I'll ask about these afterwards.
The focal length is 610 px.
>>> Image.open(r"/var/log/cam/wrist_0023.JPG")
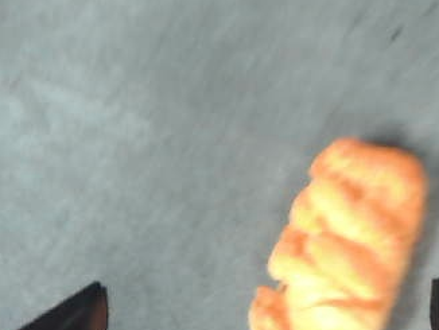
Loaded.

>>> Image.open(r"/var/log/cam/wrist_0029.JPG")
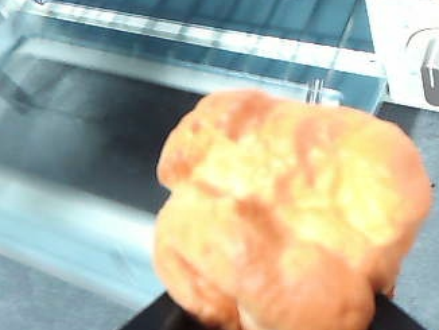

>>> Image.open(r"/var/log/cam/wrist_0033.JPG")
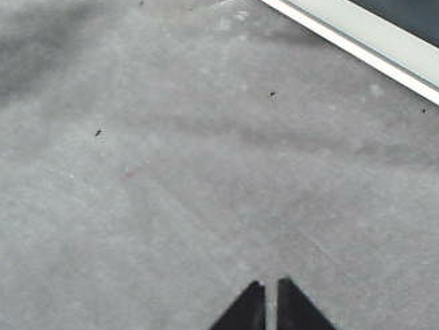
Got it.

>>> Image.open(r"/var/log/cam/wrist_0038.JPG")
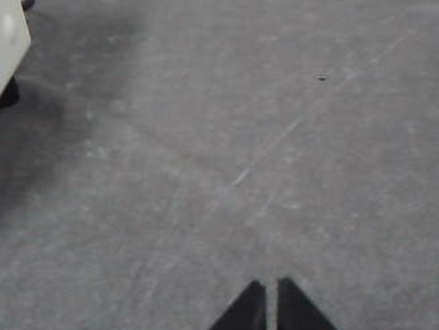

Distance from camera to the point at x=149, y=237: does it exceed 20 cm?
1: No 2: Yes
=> 2
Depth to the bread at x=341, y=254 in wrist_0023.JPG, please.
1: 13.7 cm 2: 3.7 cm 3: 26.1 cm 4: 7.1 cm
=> 3
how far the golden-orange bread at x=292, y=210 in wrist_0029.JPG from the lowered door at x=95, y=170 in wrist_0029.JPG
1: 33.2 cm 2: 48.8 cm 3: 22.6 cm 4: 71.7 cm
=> 1
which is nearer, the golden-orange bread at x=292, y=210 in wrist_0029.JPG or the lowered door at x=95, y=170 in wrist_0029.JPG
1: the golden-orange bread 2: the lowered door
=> 1
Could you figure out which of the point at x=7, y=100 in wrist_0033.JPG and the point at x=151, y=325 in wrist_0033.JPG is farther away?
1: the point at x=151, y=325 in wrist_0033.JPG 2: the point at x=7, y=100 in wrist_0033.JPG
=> 2
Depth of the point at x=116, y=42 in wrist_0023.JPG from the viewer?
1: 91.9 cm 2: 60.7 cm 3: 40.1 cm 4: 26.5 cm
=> 3
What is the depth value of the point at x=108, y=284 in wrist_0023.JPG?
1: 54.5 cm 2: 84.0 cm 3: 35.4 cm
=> 3
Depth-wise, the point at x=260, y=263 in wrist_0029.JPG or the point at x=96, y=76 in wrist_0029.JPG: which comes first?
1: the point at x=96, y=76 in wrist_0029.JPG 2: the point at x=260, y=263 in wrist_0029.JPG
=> 2
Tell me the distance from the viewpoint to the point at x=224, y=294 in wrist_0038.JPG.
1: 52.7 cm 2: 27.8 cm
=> 2
